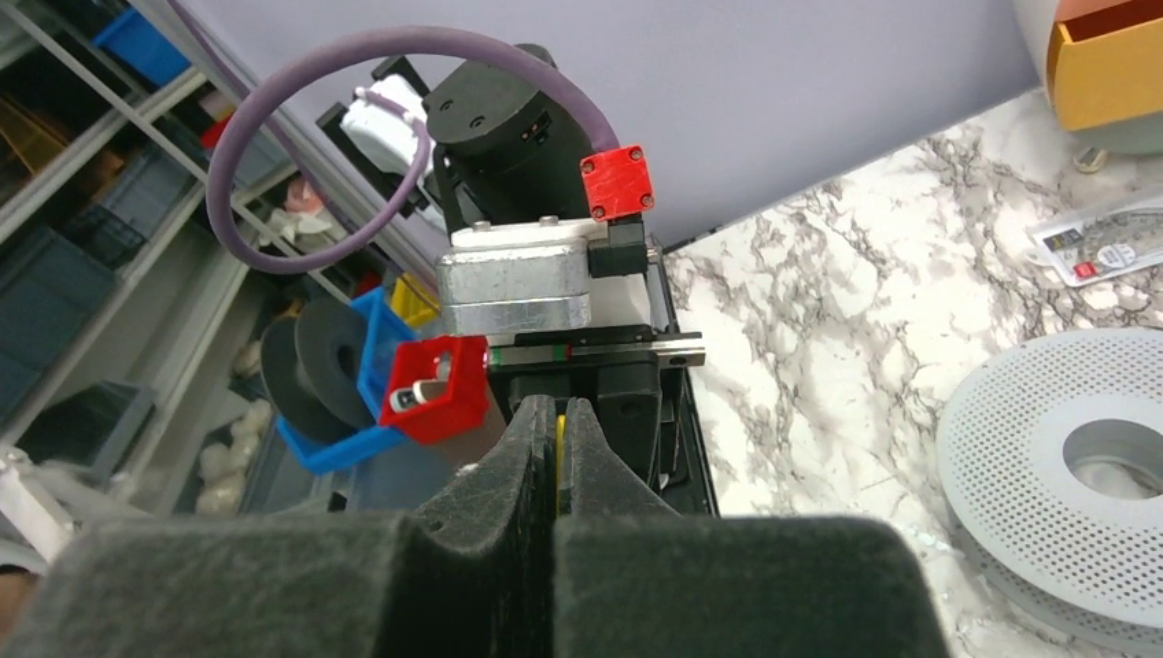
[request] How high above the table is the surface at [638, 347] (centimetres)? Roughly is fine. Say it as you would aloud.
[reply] thirty-six centimetres
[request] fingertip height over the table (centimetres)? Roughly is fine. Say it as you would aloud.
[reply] forty centimetres
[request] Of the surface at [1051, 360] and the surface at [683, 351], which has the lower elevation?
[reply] the surface at [1051, 360]
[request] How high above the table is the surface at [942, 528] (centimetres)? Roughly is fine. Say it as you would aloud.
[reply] zero centimetres
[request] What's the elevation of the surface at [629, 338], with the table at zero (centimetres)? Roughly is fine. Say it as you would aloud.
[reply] thirty-seven centimetres
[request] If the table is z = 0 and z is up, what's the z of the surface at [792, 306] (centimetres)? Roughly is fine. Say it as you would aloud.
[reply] zero centimetres
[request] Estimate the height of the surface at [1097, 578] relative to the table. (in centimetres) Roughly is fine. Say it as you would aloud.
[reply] six centimetres
